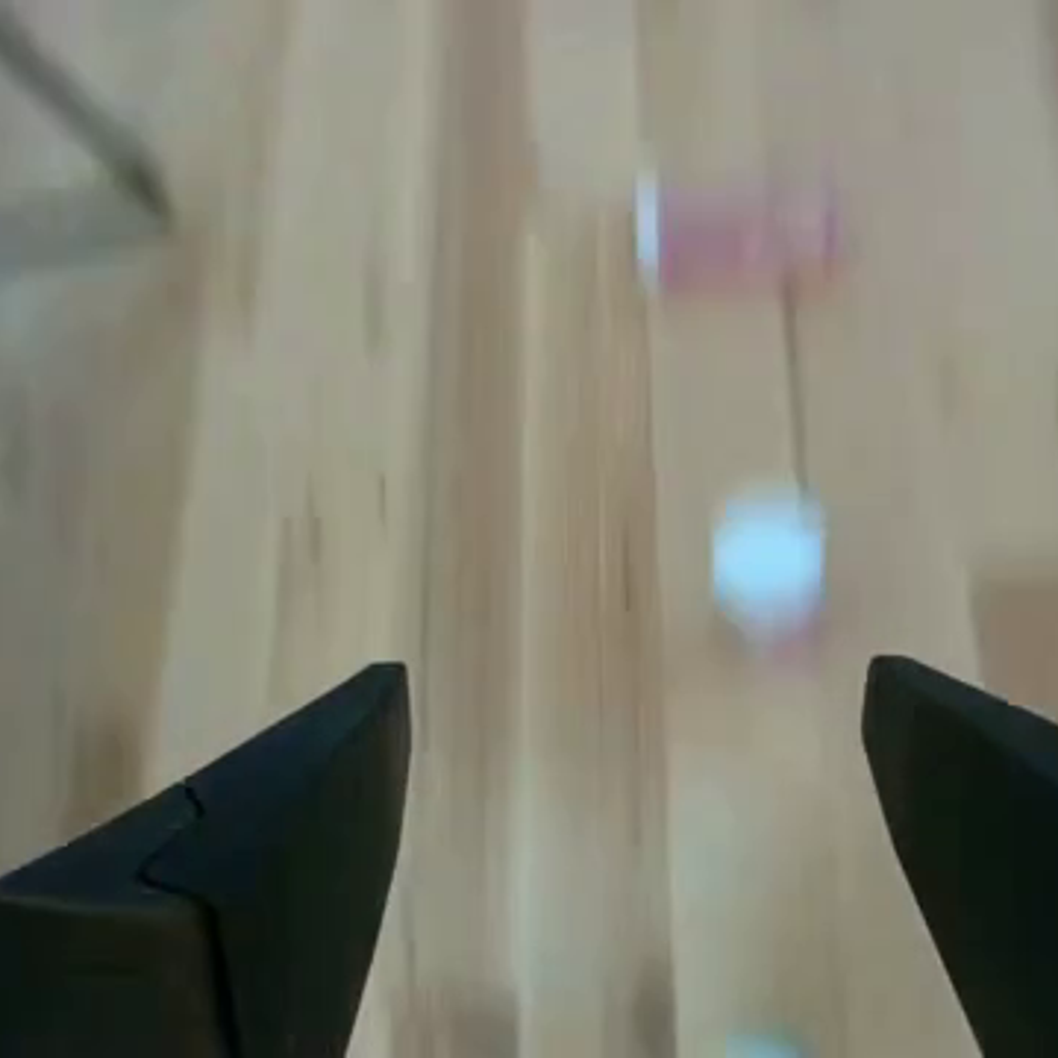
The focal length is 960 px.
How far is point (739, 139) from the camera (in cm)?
34.4
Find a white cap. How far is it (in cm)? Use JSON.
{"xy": [768, 530], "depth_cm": 22.8}
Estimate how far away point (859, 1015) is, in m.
0.242
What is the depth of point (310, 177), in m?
0.394
